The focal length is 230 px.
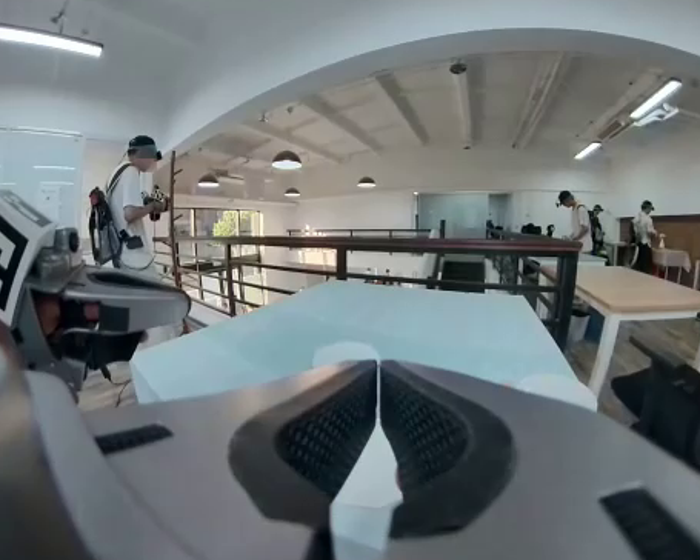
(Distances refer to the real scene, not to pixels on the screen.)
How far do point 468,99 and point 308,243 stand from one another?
418.4 cm

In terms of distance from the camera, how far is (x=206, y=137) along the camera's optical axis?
221.4 cm

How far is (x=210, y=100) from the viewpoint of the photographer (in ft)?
6.120

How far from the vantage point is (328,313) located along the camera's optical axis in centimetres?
84.5

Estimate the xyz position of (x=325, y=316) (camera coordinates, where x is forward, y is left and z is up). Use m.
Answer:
(0.822, 0.087, -0.128)

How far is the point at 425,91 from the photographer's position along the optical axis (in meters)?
3.349

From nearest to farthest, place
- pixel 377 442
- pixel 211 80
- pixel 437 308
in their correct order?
pixel 377 442, pixel 437 308, pixel 211 80

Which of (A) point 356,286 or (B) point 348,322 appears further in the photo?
(A) point 356,286

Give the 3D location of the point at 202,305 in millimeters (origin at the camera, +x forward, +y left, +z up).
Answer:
(2682, 1816, -347)

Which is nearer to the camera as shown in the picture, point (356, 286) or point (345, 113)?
point (356, 286)

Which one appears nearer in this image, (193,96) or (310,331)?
(310,331)

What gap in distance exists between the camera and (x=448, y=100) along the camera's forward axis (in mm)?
3525

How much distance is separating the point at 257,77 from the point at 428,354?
2.301m

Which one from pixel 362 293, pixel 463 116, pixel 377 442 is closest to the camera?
pixel 377 442

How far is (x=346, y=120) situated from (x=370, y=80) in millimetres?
1585

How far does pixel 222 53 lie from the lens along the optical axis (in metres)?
1.705

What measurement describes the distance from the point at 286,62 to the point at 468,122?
4.372 meters

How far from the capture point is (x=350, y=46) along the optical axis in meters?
1.042

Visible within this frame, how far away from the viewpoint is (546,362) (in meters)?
0.423

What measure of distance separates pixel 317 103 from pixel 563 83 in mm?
4483

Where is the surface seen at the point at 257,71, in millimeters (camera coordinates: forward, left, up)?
(1466, 854, 1728)

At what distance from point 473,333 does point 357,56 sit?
63.52 inches

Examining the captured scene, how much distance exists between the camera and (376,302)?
0.952m
